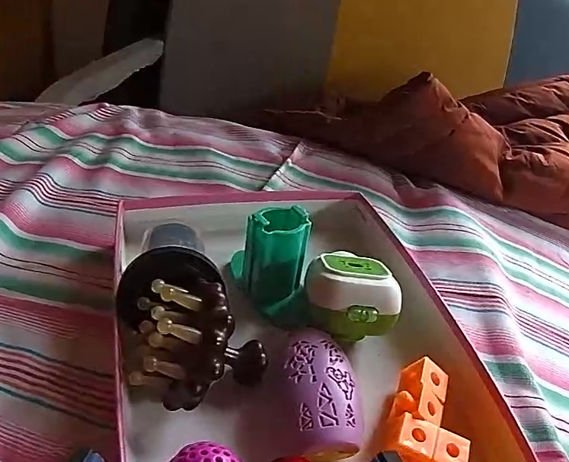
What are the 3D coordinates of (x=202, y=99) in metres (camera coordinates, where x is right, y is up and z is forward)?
(-0.181, 0.314, 1.057)

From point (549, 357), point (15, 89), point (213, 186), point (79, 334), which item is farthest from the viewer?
point (15, 89)

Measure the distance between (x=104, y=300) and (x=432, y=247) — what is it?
0.883 ft

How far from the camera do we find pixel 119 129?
49.2 centimetres

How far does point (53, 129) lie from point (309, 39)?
65.6cm

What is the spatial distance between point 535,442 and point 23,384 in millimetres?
298

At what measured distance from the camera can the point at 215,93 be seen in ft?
3.44

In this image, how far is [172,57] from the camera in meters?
1.03

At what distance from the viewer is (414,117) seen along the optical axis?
1.510 feet

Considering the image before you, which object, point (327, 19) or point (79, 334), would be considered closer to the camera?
point (79, 334)

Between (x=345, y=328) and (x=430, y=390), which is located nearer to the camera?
(x=430, y=390)

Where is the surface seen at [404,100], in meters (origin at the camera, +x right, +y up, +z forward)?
(0.124, 0.138, 0.462)

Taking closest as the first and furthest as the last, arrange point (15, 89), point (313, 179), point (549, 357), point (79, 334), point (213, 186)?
point (79, 334)
point (549, 357)
point (213, 186)
point (313, 179)
point (15, 89)

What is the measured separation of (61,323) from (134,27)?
1015 mm

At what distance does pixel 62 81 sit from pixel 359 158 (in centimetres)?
54.5

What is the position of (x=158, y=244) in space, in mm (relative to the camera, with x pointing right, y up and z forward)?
(-70, -7, 257)

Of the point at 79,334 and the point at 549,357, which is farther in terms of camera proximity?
the point at 549,357

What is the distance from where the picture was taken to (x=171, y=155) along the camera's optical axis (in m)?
0.46

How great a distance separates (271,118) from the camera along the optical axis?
57.4cm

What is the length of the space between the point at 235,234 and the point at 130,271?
126 mm

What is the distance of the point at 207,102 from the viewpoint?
3.481ft

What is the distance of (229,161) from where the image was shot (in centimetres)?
45.7

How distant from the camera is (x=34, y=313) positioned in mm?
264
